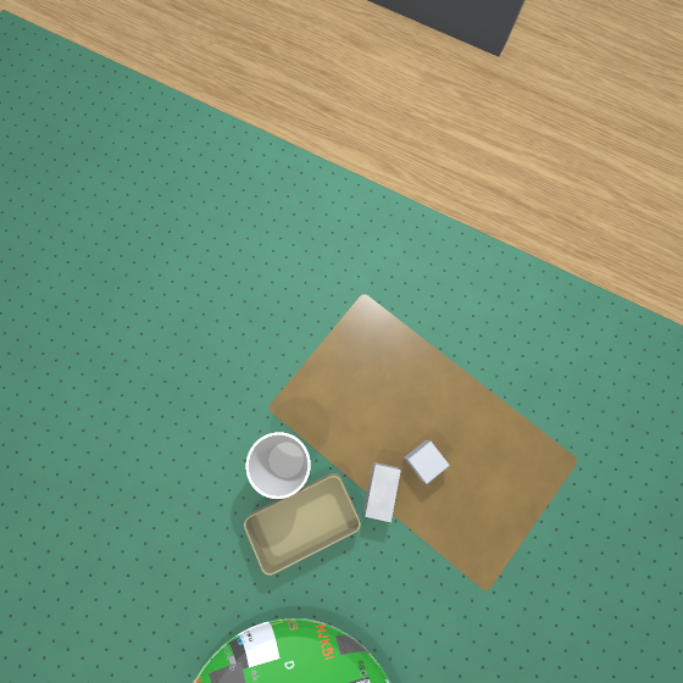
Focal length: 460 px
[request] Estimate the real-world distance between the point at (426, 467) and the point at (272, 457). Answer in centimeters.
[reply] 20 cm
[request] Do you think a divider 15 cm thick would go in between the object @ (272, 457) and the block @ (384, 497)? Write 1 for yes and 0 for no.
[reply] 0
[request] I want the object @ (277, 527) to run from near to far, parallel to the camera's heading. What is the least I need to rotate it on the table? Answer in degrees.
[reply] 63°
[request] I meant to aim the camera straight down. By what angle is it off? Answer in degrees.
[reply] 10°
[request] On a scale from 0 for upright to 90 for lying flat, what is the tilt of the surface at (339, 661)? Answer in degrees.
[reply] 90°
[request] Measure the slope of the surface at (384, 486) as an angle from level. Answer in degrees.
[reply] 0°
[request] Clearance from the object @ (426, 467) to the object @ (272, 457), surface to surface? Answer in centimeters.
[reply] 12 cm
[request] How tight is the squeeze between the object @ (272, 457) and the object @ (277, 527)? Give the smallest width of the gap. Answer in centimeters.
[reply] 1 cm
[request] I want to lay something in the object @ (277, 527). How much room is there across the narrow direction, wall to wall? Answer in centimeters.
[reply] 7 cm
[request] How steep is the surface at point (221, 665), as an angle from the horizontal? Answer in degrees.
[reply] 22°
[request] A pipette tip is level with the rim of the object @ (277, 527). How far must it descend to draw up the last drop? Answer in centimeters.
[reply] 3 cm
